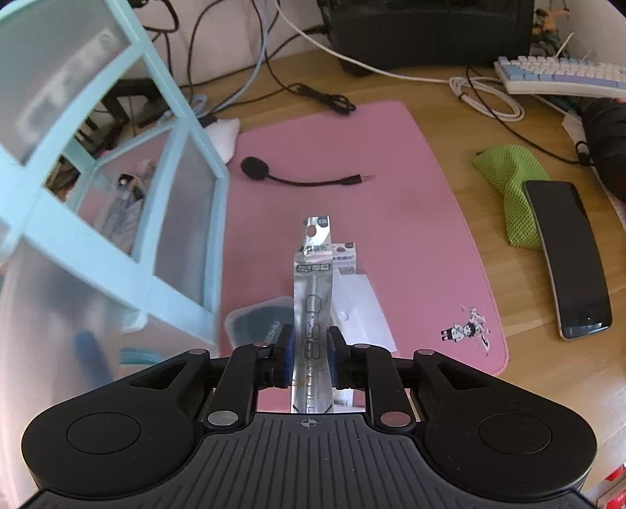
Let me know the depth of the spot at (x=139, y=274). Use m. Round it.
0.15 m
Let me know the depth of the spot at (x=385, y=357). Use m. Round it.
0.08 m
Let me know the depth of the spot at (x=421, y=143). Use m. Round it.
0.28 m
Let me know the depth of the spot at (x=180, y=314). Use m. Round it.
0.18 m
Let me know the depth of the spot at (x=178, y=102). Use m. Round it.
0.22 m
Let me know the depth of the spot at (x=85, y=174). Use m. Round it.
0.25 m
